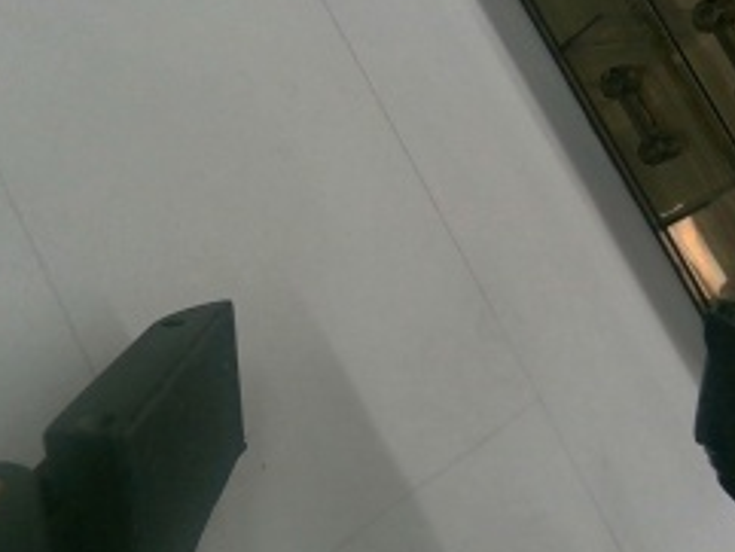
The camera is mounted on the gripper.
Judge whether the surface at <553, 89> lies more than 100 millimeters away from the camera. yes
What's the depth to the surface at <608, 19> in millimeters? 214
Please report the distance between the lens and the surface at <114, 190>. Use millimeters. 124
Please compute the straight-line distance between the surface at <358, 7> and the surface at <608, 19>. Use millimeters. 87
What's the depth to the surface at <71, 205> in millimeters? 119
